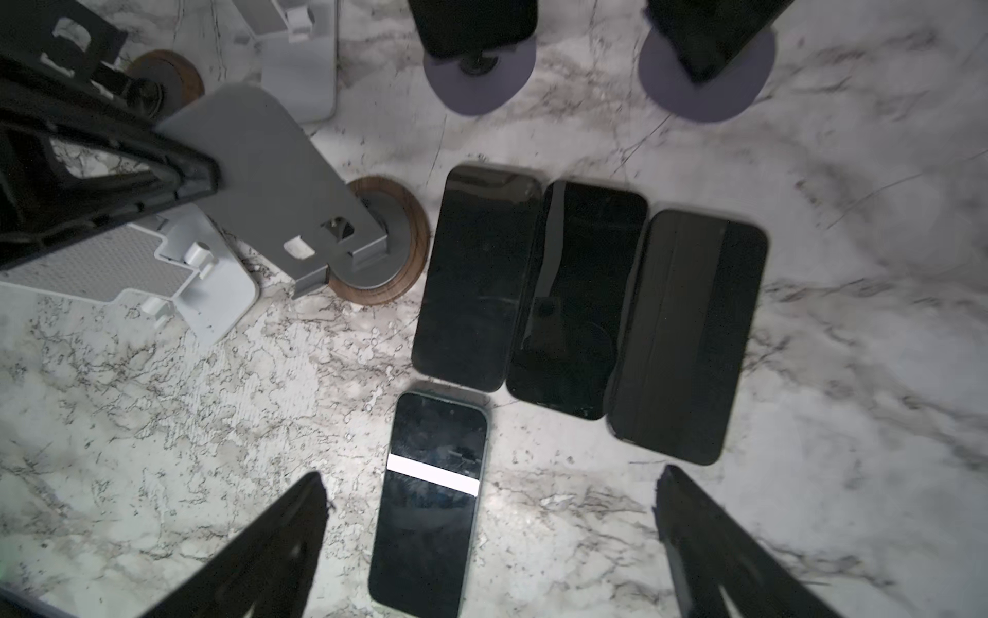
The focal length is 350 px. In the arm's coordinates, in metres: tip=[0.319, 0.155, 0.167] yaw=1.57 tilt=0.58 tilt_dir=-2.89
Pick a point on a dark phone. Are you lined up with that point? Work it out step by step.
Dark phone: pixel (461, 27)
Going straight down, the gripper lands at: (512, 394)
Error right in the image ≈ -0.023 m
Error up in the image ≈ 0.208 m
Image right, in the arm's axes = (cos(yaw), sin(yaw)) = (cos(1.57), sin(1.57)) = (0.001, 1.000)
Image up, in the arm's axes = (-sin(yaw), cos(yaw)) = (-1.000, 0.001)
Move = error right × image right + error up × image up = -0.023 × (0.001, 1.000) + 0.208 × (-1.000, 0.001) = (-0.208, -0.023) m
Target = tip + move = (0.319, 0.155) + (-0.208, -0.023) = (0.111, 0.132) m
Length of the move = √((-0.208)² + (-0.023)²) = 0.209 m
Lined up (within 0.02 m)? 0.209 ≥ 0.02, so no
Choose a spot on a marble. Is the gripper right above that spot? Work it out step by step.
Marble: pixel (159, 434)
Going straight down, the gripper lands at: (512, 394)
Error right in the image ≈ -0.304 m
Error up in the image ≈ -0.040 m
Image right, in the arm's axes = (cos(yaw), sin(yaw)) = (cos(1.57), sin(1.57)) = (0.001, 1.000)
Image up, in the arm's axes = (-sin(yaw), cos(yaw)) = (-1.000, 0.001)
Move = error right × image right + error up × image up = -0.304 × (0.001, 1.000) + (-0.040) × (-1.000, 0.001) = (0.040, -0.304) m
Target = tip + move = (0.319, 0.155) + (0.040, -0.304) = (0.359, -0.149) m
Length of the move = √(0.040² + (-0.304)²) = 0.307 m
Lined up (within 0.02 m)? 0.307 ≥ 0.02, so no
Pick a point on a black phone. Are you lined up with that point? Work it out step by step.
Black phone: pixel (708, 29)
Going straight down, the gripper lands at: (512, 394)
Error right in the image ≈ 0.108 m
Error up in the image ≈ 0.187 m
Image right, in the arm's axes = (cos(yaw), sin(yaw)) = (cos(1.57), sin(1.57)) = (0.001, 1.000)
Image up, in the arm's axes = (-sin(yaw), cos(yaw)) = (-1.000, 0.001)
Move = error right × image right + error up × image up = 0.108 × (0.001, 1.000) + 0.187 × (-1.000, 0.001) = (-0.187, 0.108) m
Target = tip + move = (0.319, 0.155) + (-0.187, 0.108) = (0.132, 0.263) m
Length of the move = √((-0.187)² + 0.108²) = 0.216 m
Lined up (within 0.02 m)? 0.216 ≥ 0.02, so no
